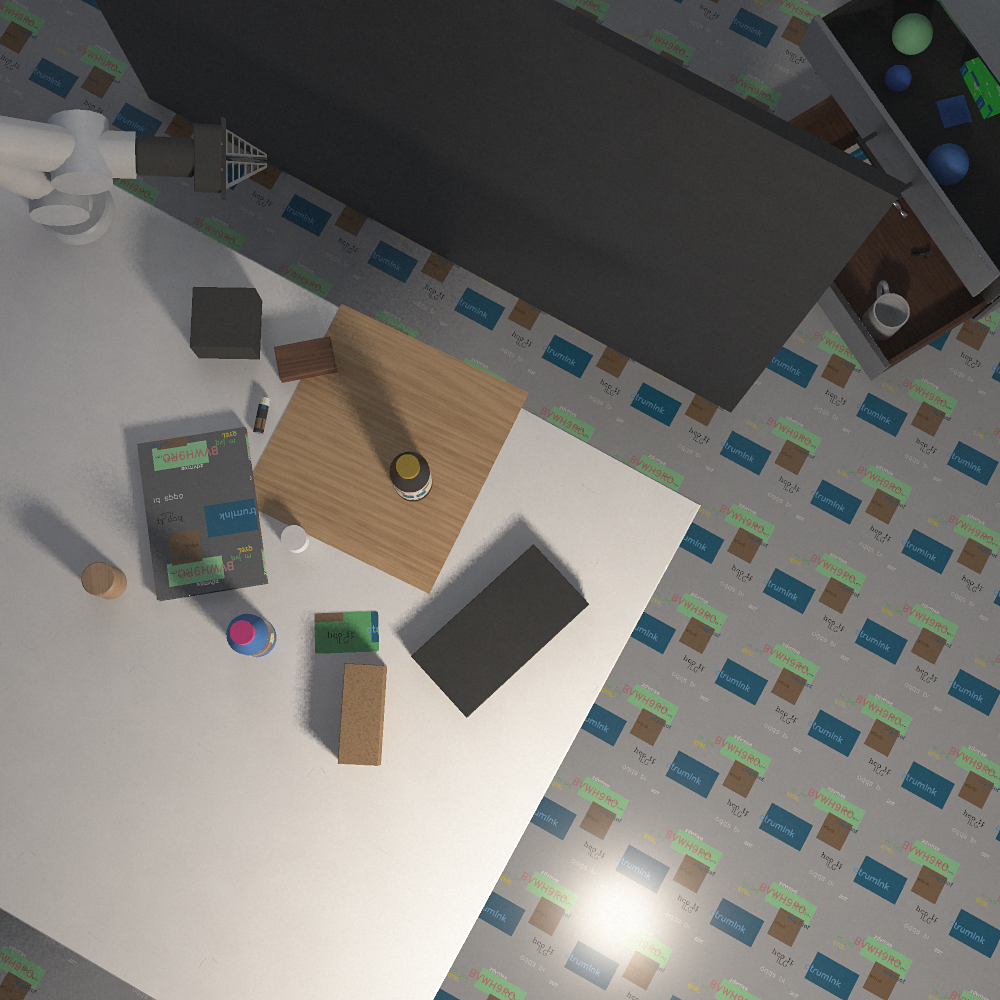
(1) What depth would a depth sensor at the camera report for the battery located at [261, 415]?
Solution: 1.93m.
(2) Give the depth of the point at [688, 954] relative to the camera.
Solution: 2.60m.
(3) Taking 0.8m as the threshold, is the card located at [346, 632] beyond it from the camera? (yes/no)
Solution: Yes.
